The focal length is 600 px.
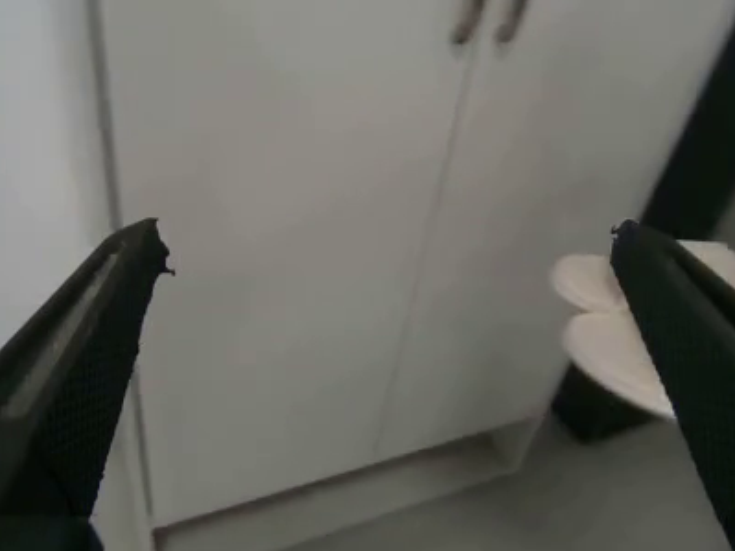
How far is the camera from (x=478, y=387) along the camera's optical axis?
67.4cm

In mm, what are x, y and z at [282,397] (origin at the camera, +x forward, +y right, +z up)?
(530, -75, -106)

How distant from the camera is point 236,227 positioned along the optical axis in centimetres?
39.4

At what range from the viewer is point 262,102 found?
350mm

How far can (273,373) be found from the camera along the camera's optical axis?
1.654ft

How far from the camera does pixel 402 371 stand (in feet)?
1.95

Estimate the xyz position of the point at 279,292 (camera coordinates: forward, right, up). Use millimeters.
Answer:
(450, -67, -12)

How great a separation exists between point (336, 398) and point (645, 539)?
535 millimetres

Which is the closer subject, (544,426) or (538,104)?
(538,104)

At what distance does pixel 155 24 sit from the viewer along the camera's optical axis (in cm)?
29.4

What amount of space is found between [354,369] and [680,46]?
38.7 centimetres

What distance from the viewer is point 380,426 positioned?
0.65m

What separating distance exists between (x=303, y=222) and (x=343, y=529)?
19.18 inches

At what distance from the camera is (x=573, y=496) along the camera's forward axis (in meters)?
0.86

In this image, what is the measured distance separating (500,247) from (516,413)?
12.10 inches

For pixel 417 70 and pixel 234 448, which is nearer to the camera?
pixel 417 70

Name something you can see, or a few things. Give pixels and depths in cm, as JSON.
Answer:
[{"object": "cabinet", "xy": [290, 198], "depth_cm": 40.2}]

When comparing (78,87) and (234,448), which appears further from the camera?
(234,448)
